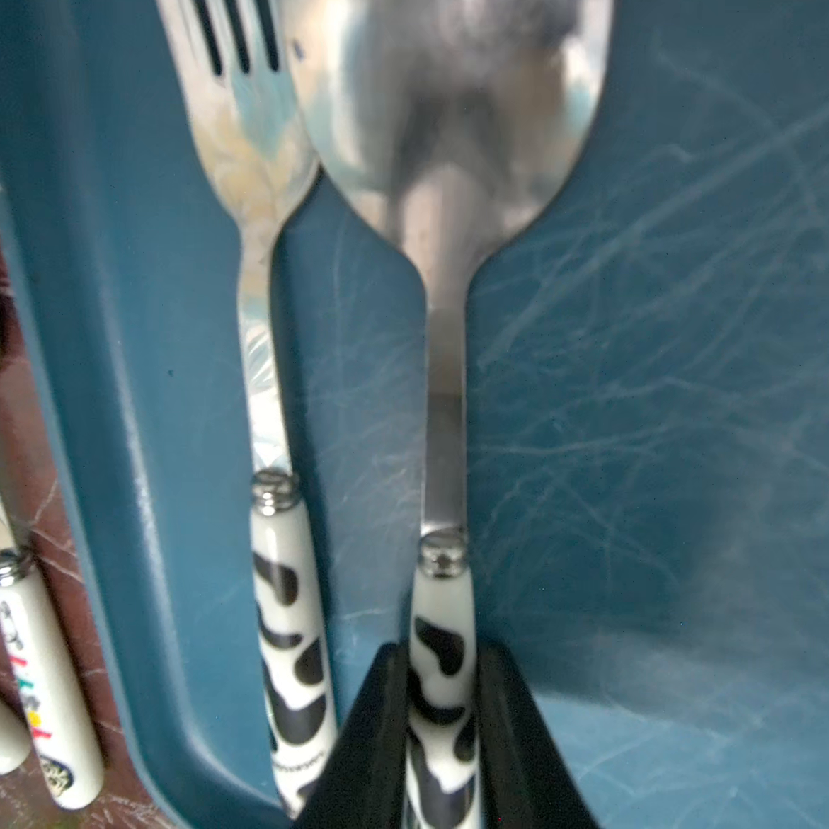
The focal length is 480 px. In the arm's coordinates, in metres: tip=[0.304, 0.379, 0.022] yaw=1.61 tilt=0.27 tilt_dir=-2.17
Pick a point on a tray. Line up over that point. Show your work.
Tray: pixel (800, 417)
Where the gripper would land: (445, 670)
Error right in the picture ≈ 0.051 m
Error up in the picture ≈ 0.054 m
Picture right, in the arm's axes = (cos(yaw), sin(yaw)) = (cos(1.61), sin(1.61)) = (-0.039, 0.999)
Picture up, in the arm's axes = (-sin(yaw), cos(yaw)) = (-0.999, -0.039)
Move = error right · picture right + error up · picture up = 0.051 · (-0.039, 0.999) + 0.054 · (-0.999, -0.039) = (-0.056, 0.049) m
Goal = tip + move = (0.304, 0.379) + (-0.056, 0.049) = (0.248, 0.428) m
Length of the move = √((-0.056)² + 0.049²) = 0.074 m
Lined up to begin with (within 0.02 m)? 0.074 ≥ 0.02, so no
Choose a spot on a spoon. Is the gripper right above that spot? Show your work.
Spoon: pixel (446, 75)
Where the gripper would land: (445, 670)
Error right in the picture ≈ 0.001 m
Error up in the picture ≈ 0.095 m
Picture right, in the arm's axes = (cos(yaw), sin(yaw)) = (cos(1.61), sin(1.61)) = (-0.039, 0.999)
Picture up, in the arm's axes = (-sin(yaw), cos(yaw)) = (-0.999, -0.039)
Move = error right · picture right + error up · picture up = 0.001 · (-0.039, 0.999) + 0.095 · (-0.999, -0.039) = (-0.095, -0.003) m
Goal = tip + move = (0.304, 0.379) + (-0.095, -0.003) = (0.209, 0.376) m
Length of the move = √((-0.095)² + (-0.003)²) = 0.095 m
Lined up (within 0.02 m)? 0.095 ≥ 0.02, so no
